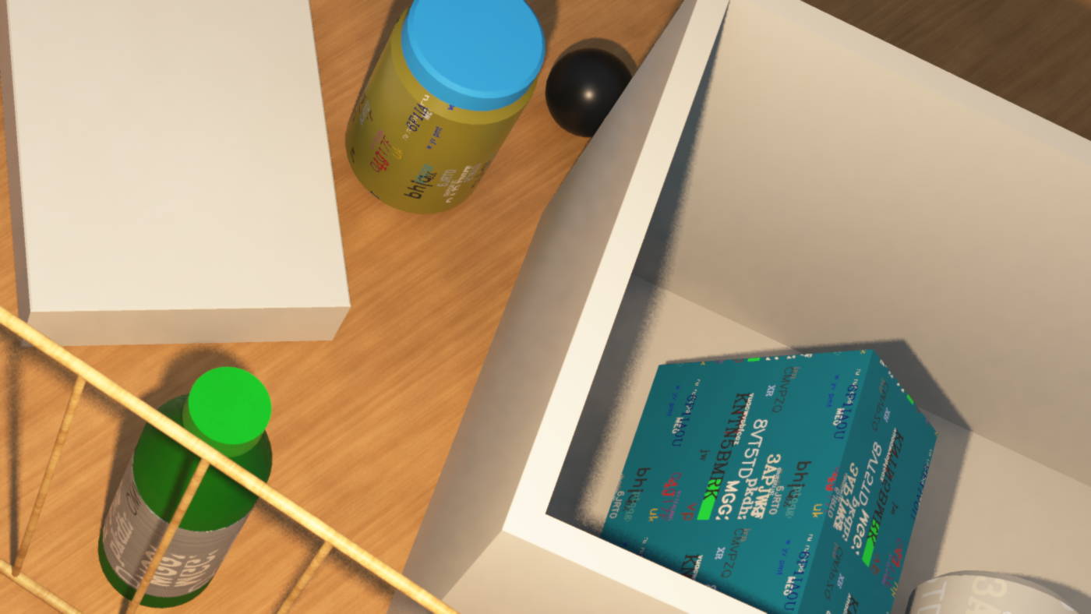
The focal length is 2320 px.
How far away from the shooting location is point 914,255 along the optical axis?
100.5 centimetres

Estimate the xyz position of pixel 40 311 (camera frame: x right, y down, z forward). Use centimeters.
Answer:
(-20.8, 0.2, 95.3)

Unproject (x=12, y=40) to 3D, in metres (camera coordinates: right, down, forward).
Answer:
(-0.230, -0.115, 1.001)

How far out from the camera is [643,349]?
1.074 m

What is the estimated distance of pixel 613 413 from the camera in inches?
41.53

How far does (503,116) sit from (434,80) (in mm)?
38

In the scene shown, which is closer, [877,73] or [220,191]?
[877,73]

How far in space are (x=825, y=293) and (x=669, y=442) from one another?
11.3 centimetres

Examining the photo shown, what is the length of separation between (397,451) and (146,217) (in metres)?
0.149

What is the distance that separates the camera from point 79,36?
1012 mm

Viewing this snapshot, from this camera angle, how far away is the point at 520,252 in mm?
1079

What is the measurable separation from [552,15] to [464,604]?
1.305 feet

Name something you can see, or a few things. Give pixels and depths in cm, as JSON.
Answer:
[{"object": "bottle", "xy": [164, 478], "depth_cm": 85.2}, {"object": "jar", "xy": [443, 100], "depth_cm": 98.3}]

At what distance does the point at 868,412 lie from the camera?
0.955m

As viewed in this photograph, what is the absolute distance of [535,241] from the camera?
1064 millimetres

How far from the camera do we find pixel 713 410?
3.253ft
